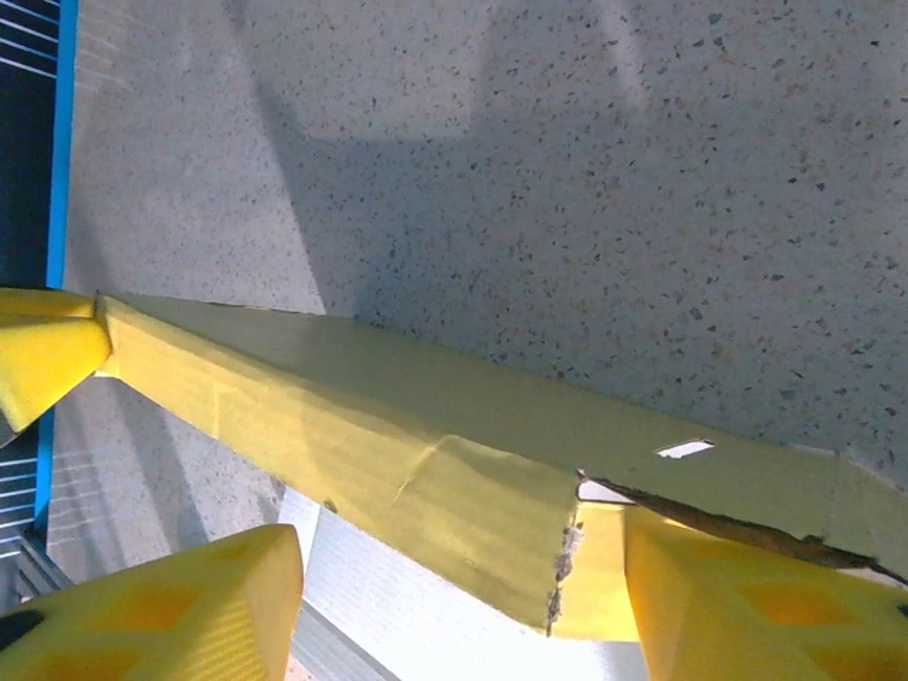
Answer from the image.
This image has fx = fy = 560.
Input: Is the yellow cardboard seen at (449, 453) still farther away than 3 cm along the line the tool tip is pointing?
1: Yes
2: No
Output: 2
Input: From the wrist cam's point of view, where is the yellow cardboard seen at (449, 453) relative to the gripper's aim, horizontally and vertically, in centimetres?
Output: 0.3 cm left and 0.9 cm up
